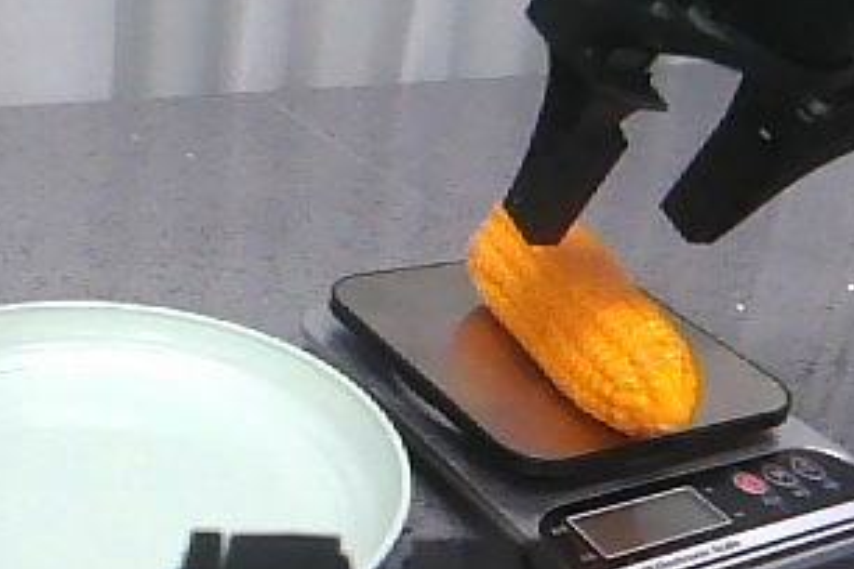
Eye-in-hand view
The corn at x=567, y=302 has a width of 45 millimeters.
The z-distance from the camera to the scale at x=718, y=506 is 455 millimeters.
The corn at x=567, y=302 has a depth from the camera of 481 millimeters.
